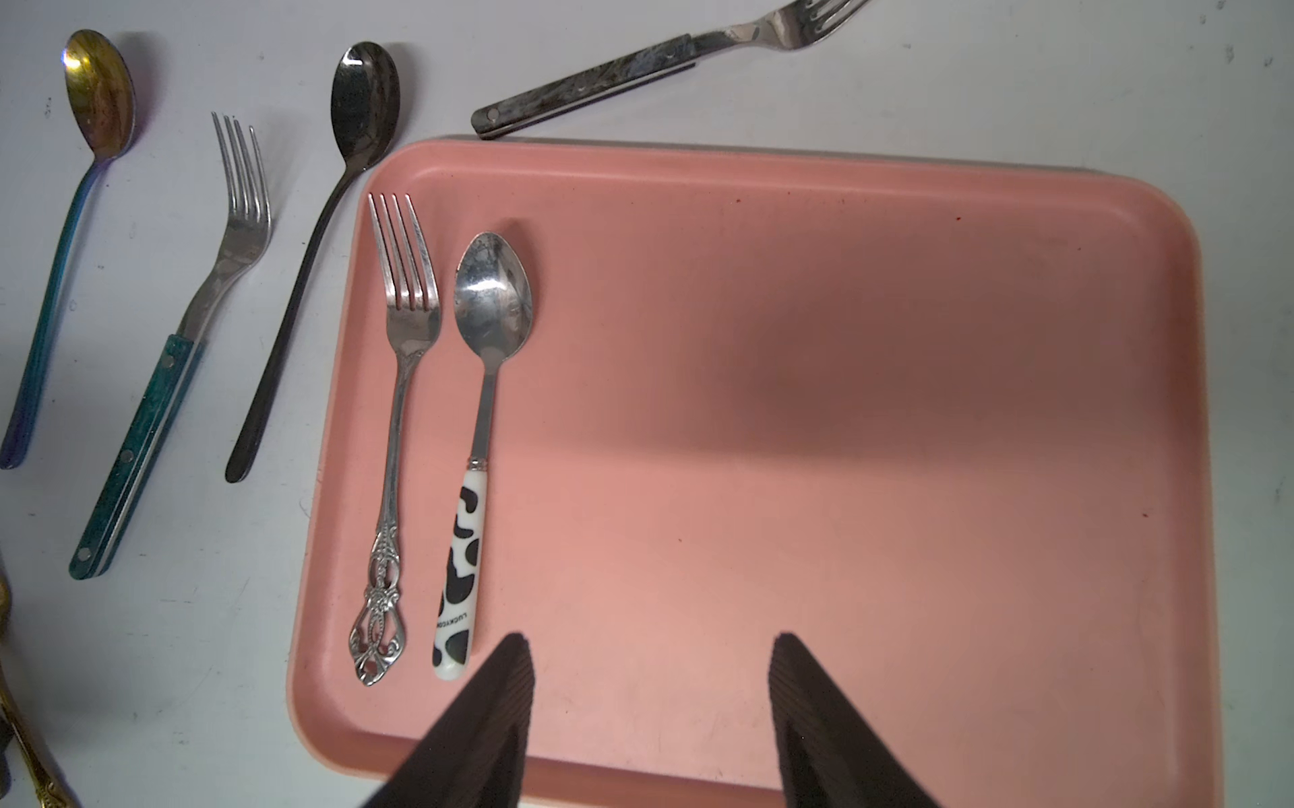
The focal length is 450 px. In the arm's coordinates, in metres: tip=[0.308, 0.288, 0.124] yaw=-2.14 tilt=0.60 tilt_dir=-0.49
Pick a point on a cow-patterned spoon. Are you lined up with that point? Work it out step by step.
Cow-patterned spoon: at (490, 300)
Going straight down, the gripper lands at: (663, 554)
Error right in the image ≈ -0.079 m
Error up in the image ≈ 0.107 m
Image right, in the arm's axes = (cos(yaw), sin(yaw)) = (cos(-2.14), sin(-2.14)) = (-0.539, -0.842)
Image up, in the arm's axes = (-sin(yaw), cos(yaw)) = (0.842, -0.539)
Move = error right · image right + error up · image up = -0.079 · (-0.539, -0.842) + 0.107 · (0.842, -0.539) = (0.133, 0.009) m
New position = tip + move = (0.308, 0.288) + (0.133, 0.009) = (0.441, 0.297) m
Distance to move = √(0.133² + 0.009²) = 0.133 m
Lined up (within 0.02 m)? 0.133 ≥ 0.02, so no
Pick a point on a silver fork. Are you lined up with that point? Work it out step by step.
Silver fork: at (402, 365)
Going straight down, the gripper lands at: (663, 554)
Error right in the image ≈ -0.127 m
Error up in the image ≈ 0.081 m
Image right, in the arm's axes = (cos(yaw), sin(yaw)) = (cos(-2.14), sin(-2.14)) = (-0.539, -0.842)
Image up, in the arm's axes = (-sin(yaw), cos(yaw)) = (0.842, -0.539)
Move = error right · image right + error up · image up = -0.127 · (-0.539, -0.842) + 0.081 · (0.842, -0.539) = (0.137, 0.063) m
New position = tip + move = (0.308, 0.288) + (0.137, 0.063) = (0.445, 0.351) m
Distance to move = √(0.137² + 0.063²) = 0.151 m
Lined up (within 0.02 m)? 0.151 ≥ 0.02, so no
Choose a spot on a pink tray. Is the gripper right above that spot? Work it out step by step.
Pink tray: at (840, 419)
Going straight down, the gripper lands at: (663, 554)
Error right in the image ≈ 0.081 m
Error up in the image ≈ 0.058 m
Image right, in the arm's axes = (cos(yaw), sin(yaw)) = (cos(-2.14), sin(-2.14)) = (-0.539, -0.842)
Image up, in the arm's axes = (-sin(yaw), cos(yaw)) = (0.842, -0.539)
Move = error right · image right + error up · image up = 0.081 · (-0.539, -0.842) + 0.058 · (0.842, -0.539) = (0.005, -0.099) m
New position = tip + move = (0.308, 0.288) + (0.005, -0.099) = (0.313, 0.189) m
Distance to move = √(0.005² + (-0.099)²) = 0.099 m
Lined up (within 0.02 m)? 0.099 ≥ 0.02, so no
